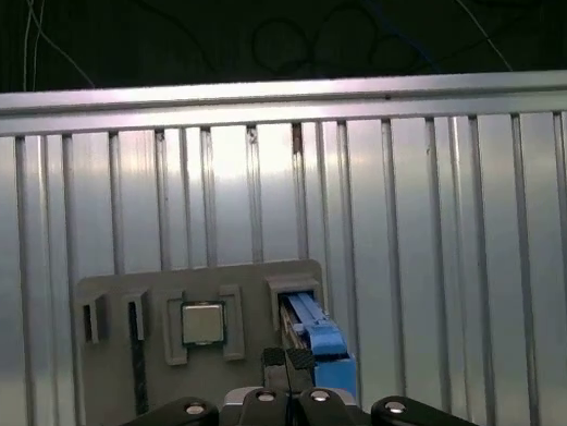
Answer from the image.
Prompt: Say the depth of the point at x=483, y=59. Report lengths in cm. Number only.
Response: 127.0

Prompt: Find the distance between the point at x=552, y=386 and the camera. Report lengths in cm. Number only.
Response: 40.4

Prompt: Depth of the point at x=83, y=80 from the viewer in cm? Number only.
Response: 114.6

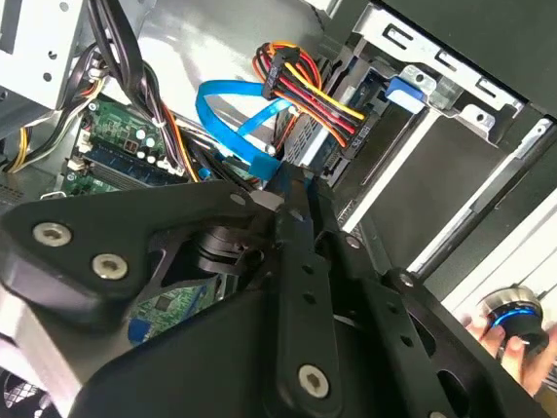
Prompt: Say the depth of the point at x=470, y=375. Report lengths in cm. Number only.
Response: 9.4

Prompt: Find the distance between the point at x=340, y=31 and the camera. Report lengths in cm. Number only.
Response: 15.1

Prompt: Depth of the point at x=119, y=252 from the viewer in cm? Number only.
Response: 7.4

